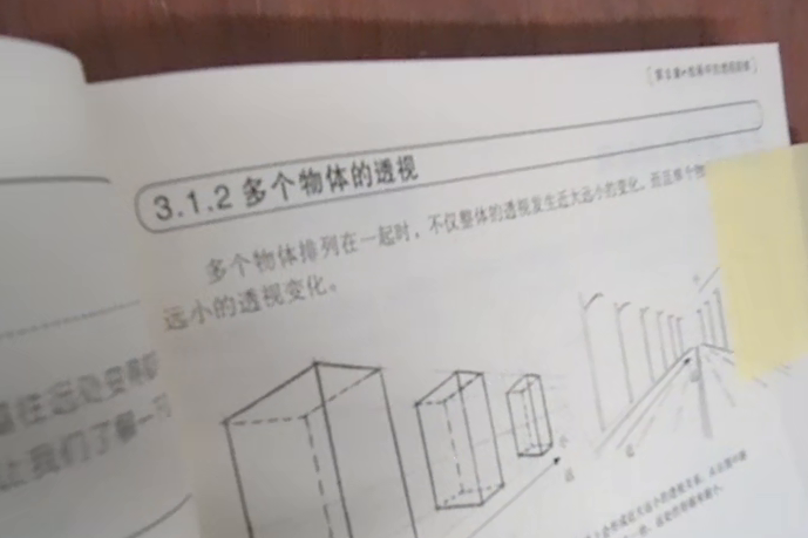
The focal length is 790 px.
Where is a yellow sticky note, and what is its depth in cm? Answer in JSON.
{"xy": [767, 188], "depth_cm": 21.0}
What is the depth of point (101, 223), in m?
0.11
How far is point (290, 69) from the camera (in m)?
0.13
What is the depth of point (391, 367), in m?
0.14
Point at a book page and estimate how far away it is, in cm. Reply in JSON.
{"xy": [525, 516], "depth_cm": 15.9}
